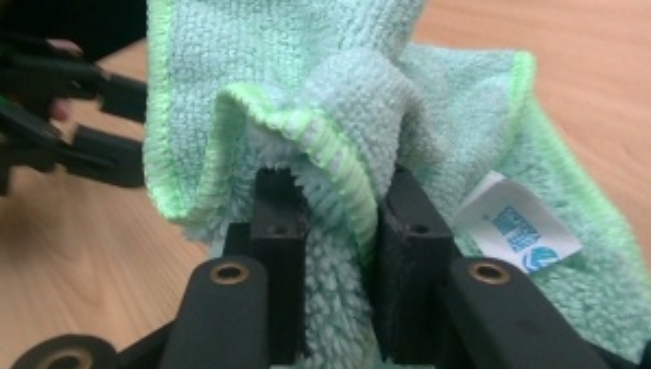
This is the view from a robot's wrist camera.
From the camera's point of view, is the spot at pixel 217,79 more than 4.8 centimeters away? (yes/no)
Yes

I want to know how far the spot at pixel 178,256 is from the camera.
Approximately 24.0 centimeters

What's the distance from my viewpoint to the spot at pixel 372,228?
Approximately 8.5 centimeters

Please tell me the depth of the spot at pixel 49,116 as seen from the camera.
Approximately 25.5 centimeters

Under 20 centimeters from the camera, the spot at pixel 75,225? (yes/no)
No

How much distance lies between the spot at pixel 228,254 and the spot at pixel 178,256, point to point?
Approximately 17.2 centimeters

